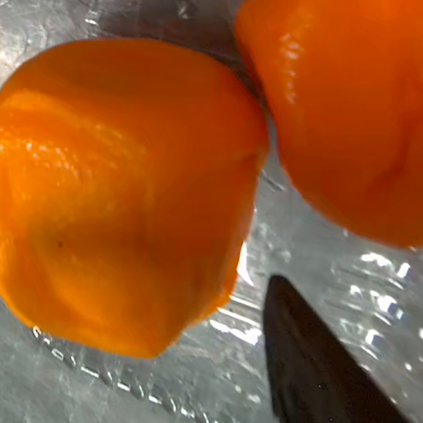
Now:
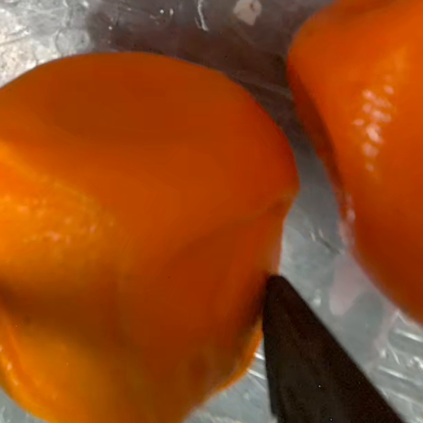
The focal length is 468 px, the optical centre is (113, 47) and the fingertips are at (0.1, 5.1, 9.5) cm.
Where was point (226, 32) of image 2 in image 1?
[179, 0]
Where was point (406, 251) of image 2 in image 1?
[320, 162]
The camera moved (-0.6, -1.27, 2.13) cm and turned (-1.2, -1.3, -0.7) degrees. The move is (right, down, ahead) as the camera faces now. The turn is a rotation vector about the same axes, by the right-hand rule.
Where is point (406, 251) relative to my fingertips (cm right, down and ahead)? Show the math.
In image 1: (320, 162)
Lens distortion: small
Corrected for the turn = (320, 162) rotated by (1.2, 1.3, 0.7) degrees = (330, 155)
Disparity in y = 155 - 251 = -96 px
Pixels from centre = 155 - 47 = 108 px
Depth = (focal length * move down - pixels from centre * move ahead) / disparity = (468 * (-1.27) - 108 * 2.13) / (-96) = (-594.36 - 230.04) / (-96) = -824.4 / (-96) = 8.6 cm
Right of the camera ≈ 5.4 cm
Down from the camera ≈ 3.5 cm
Offset = (right, down, depth) - fingertips = (5.4, 3.5, 8.6) - (0.1, 5.1, 9.5) = (5.3, -1.6, -0.9) cm
Between the fingers? no
